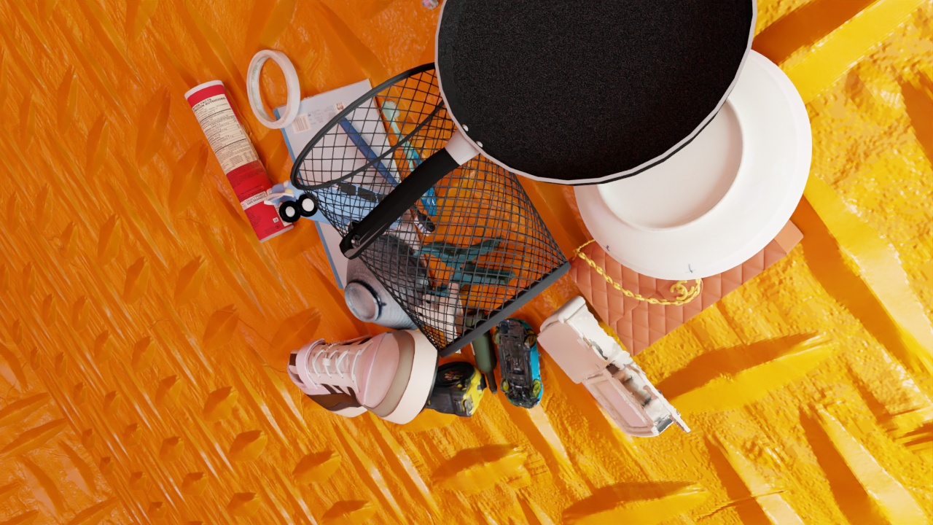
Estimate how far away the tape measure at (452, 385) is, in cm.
79.4
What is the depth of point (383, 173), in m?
0.742
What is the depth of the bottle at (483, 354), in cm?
77.3
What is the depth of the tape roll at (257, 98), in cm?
81.7
